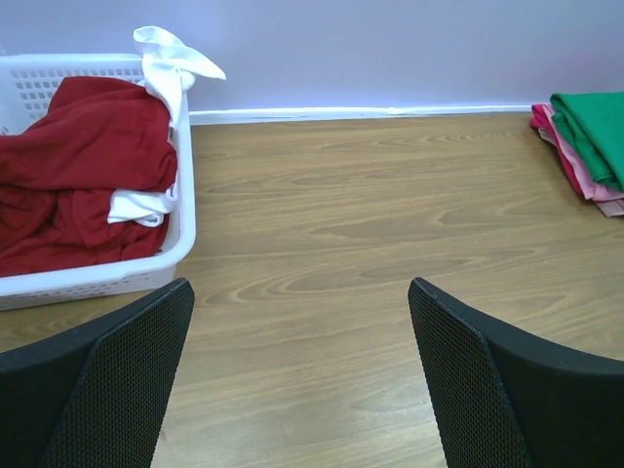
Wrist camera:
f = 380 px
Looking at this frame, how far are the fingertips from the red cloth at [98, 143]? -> It measures 36.3 cm.
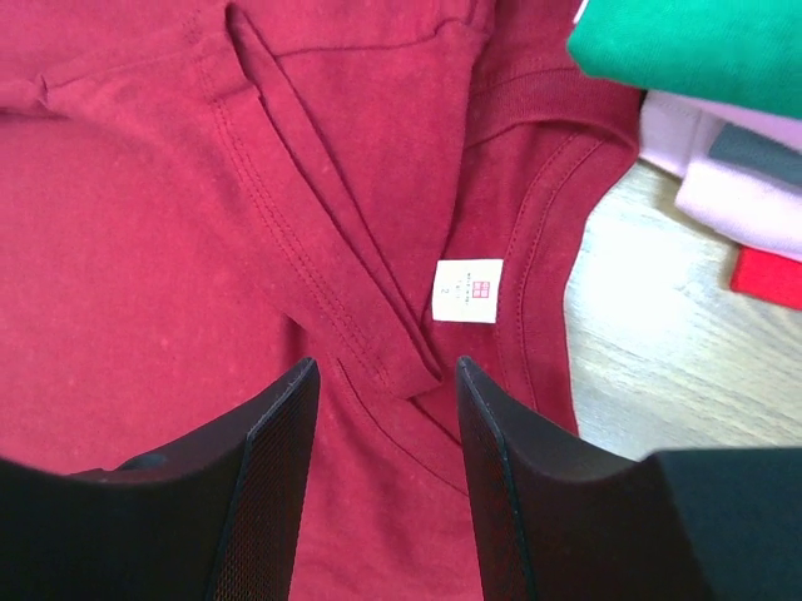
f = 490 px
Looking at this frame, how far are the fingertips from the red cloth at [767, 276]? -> It measures 14.2 cm.
